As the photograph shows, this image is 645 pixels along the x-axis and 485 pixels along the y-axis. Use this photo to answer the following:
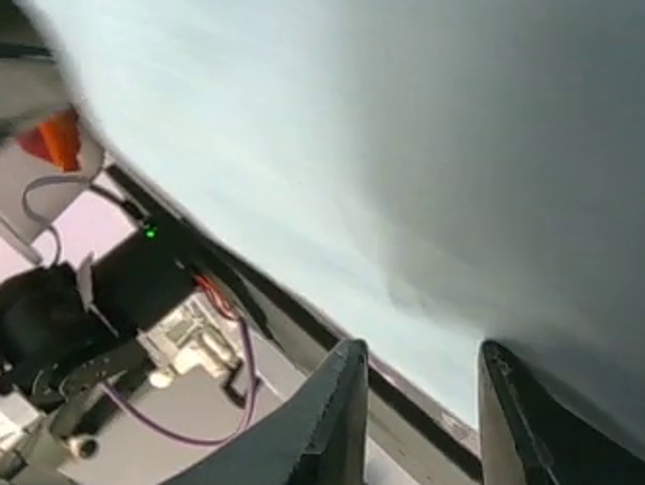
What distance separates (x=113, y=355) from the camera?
0.54 m

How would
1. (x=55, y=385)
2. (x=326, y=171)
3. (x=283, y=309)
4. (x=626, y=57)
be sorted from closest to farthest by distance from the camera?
(x=626, y=57) < (x=326, y=171) < (x=283, y=309) < (x=55, y=385)

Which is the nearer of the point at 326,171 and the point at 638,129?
the point at 638,129

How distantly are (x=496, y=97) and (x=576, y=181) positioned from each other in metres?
0.01

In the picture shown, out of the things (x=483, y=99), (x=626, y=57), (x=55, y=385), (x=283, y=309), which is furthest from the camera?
(x=55, y=385)

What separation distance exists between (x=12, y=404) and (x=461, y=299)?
446mm

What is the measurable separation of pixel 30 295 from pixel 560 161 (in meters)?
0.49

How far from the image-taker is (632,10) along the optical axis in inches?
2.78

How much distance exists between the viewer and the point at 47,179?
558 millimetres

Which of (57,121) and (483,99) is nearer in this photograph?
(483,99)

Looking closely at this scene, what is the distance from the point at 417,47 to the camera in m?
0.10

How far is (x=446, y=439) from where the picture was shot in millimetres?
348

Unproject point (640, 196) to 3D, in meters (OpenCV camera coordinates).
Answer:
(0.038, -0.006, 0.087)

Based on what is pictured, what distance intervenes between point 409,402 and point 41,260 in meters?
0.32

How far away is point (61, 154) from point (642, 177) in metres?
0.50

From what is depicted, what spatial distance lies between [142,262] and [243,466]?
1.573 ft

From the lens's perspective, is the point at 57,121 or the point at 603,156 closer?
the point at 603,156

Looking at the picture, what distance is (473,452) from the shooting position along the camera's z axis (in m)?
0.32

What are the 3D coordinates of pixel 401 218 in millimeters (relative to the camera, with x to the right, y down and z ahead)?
(15, -4, 137)

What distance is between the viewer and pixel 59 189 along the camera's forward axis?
0.57 m

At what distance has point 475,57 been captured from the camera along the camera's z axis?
94mm

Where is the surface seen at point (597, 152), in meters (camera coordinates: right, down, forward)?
(0.033, -0.011, 0.088)

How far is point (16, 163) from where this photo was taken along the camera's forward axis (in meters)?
0.54
